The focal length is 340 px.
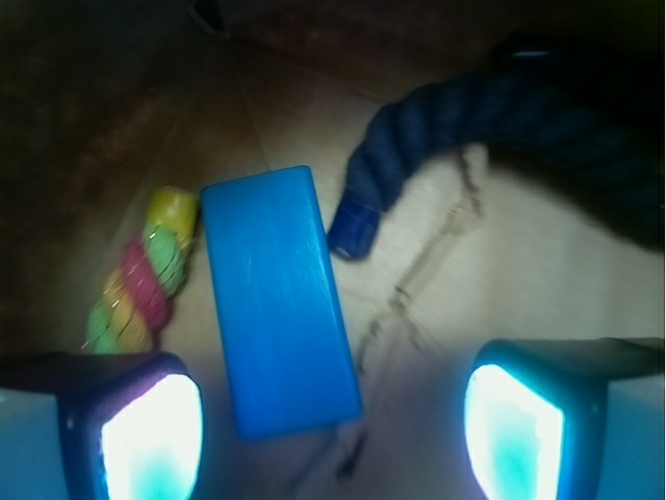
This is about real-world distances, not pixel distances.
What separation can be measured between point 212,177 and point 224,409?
0.072m

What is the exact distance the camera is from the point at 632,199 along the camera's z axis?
0.091 metres

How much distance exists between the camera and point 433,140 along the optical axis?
0.101m

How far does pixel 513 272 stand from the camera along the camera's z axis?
0.339ft

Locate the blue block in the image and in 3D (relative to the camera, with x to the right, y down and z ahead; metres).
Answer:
[280,301], at (-0.009, 0.012, 0.090)

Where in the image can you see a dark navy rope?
(457, 134)

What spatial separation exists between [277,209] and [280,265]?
0.015 meters

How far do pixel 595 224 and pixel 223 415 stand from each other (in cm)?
13.0

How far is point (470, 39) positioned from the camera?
99 millimetres

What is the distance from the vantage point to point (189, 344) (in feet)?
0.336

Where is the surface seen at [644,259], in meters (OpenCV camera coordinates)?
(0.106, 0.002, 0.101)

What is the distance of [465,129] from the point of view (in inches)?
3.85

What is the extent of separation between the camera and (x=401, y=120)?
10.0cm

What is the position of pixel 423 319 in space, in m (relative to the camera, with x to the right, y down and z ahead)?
(0.032, 0.019, 0.103)

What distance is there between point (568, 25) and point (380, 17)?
0.054 metres

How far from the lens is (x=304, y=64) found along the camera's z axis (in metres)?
0.114
